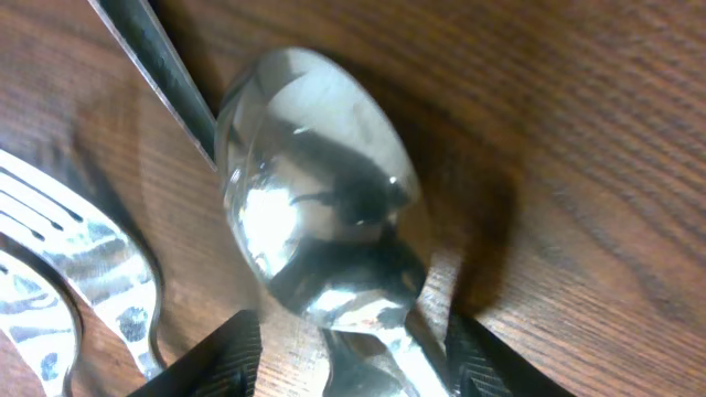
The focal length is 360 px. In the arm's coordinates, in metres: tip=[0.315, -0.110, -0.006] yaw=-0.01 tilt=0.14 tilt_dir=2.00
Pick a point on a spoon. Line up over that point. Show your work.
Spoon: pixel (324, 204)
Going straight down, the gripper lands at: (349, 325)
Offset right in the image ≈ -0.004 m
Offset up in the image ≈ 0.038 m
Image right, in the arm's axes = (cos(yaw), sin(yaw)) = (cos(-0.01), sin(-0.01)) = (1.000, -0.010)
Image up, in the arm's axes = (-sin(yaw), cos(yaw)) = (0.010, 1.000)
Move = offset right × image right + offset up × image up = -0.004 × (1.000, -0.010) + 0.038 × (0.010, 1.000) = (-0.004, 0.038) m
Target = tip + move = (0.315, -0.110) + (-0.004, 0.038) = (0.311, -0.072) m
Length of the move = √((-0.004)² + 0.038²) = 0.038 m
Lined up before the move (within 0.02 m)? 0.038 ≥ 0.02, so no
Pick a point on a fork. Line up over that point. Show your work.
Fork: pixel (52, 221)
Going straight down, the gripper lands at: (349, 325)
Offset right in the image ≈ -0.079 m
Offset up in the image ≈ 0.027 m
Image right, in the arm's axes = (cos(yaw), sin(yaw)) = (cos(-0.01), sin(-0.01)) = (1.000, -0.010)
Image up, in the arm's axes = (-sin(yaw), cos(yaw)) = (0.010, 1.000)
Move = offset right × image right + offset up × image up = -0.079 × (1.000, -0.010) + 0.027 × (0.010, 1.000) = (-0.079, 0.028) m
Target = tip + move = (0.315, -0.110) + (-0.079, 0.028) = (0.236, -0.082) m
Length of the move = √((-0.079)² + 0.028²) = 0.084 m
Lined up before the move (within 0.02 m)? 0.084 ≥ 0.02, so no
